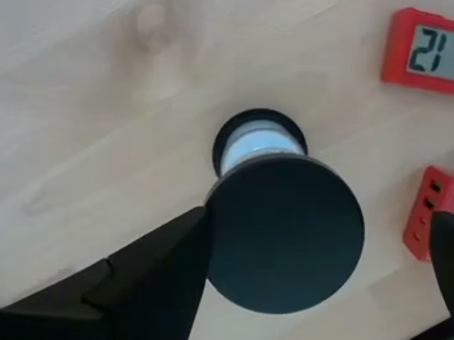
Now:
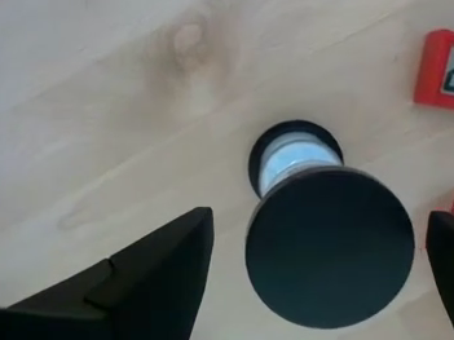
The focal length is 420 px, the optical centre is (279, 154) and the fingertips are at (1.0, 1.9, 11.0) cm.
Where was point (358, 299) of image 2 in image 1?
[312, 283]
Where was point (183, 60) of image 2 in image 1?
[146, 41]
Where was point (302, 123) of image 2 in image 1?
[265, 111]
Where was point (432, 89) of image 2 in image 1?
[399, 68]
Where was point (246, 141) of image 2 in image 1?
[212, 126]
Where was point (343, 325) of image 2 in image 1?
[297, 309]
